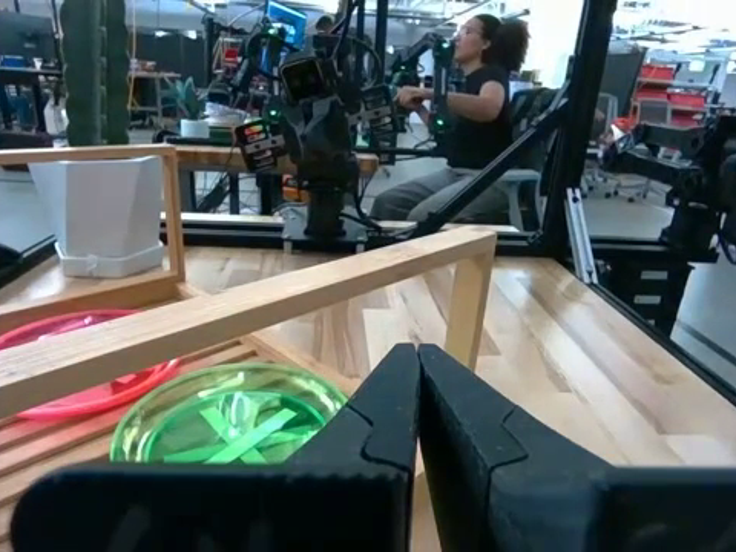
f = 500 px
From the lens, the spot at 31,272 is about 24.3 inches away.
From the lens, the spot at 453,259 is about 10.0 inches away.
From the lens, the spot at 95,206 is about 23.1 inches away.
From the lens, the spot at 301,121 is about 23.3 inches away.
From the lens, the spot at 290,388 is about 15.3 inches away.
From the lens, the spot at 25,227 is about 138.3 inches away.
